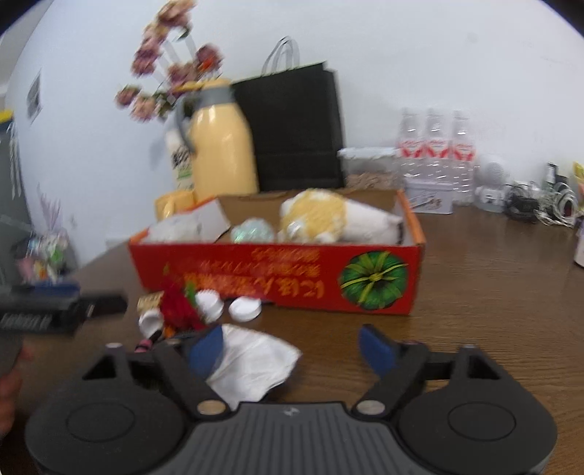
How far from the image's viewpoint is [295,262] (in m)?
0.238

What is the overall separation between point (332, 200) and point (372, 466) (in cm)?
25.9

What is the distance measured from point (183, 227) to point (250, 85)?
17.88 inches

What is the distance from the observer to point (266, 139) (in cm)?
59.0

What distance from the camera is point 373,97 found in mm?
547

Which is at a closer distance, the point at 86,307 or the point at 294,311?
the point at 86,307

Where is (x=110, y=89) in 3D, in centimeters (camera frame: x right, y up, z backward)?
(-77.2, 73.9, -77.6)

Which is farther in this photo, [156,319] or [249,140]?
[249,140]

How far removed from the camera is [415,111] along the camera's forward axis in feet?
1.687

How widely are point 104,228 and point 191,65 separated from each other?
3.400ft

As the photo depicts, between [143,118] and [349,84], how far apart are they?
1.698ft

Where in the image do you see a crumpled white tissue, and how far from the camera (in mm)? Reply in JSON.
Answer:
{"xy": [255, 365], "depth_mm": 152}

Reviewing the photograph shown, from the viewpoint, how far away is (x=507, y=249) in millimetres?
332

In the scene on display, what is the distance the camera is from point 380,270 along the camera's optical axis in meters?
0.219

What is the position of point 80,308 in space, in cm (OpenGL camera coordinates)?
(-13.4, -2.8, -13.1)

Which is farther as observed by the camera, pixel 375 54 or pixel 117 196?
pixel 117 196

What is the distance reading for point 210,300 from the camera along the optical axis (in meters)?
0.269

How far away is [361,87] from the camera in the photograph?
54.6 centimetres
